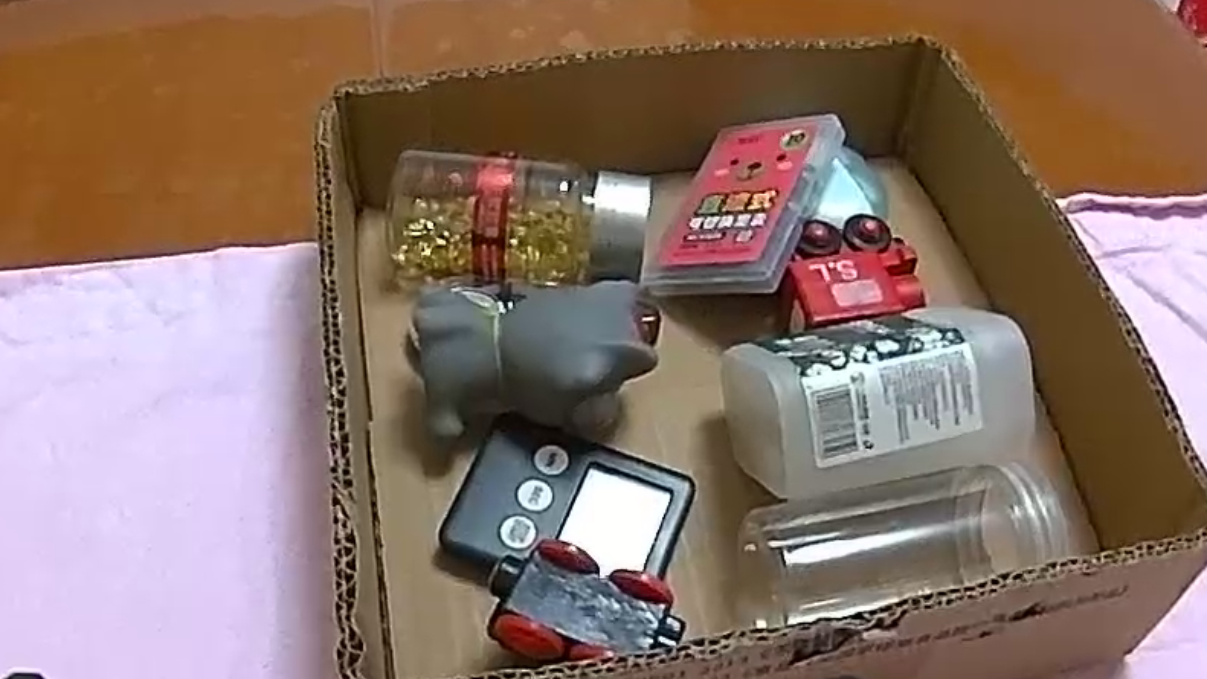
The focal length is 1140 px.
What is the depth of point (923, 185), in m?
0.45
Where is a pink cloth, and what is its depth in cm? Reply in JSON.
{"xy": [80, 461], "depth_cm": 40.5}
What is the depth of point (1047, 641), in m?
0.29
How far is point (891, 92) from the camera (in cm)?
44.0
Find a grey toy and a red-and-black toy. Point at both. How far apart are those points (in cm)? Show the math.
Grey toy: pixel (554, 351), depth ≈ 34.4 cm
Red-and-black toy: pixel (554, 614), depth ≈ 29.5 cm
Gap across the image ≈ 7.2 cm
Depth gap = 34.4 − 29.5 = 4.9 cm
Straight-line distance = √(gap across the image² + depth gap²) = √(7.2² + 4.9²) = 8.7 cm
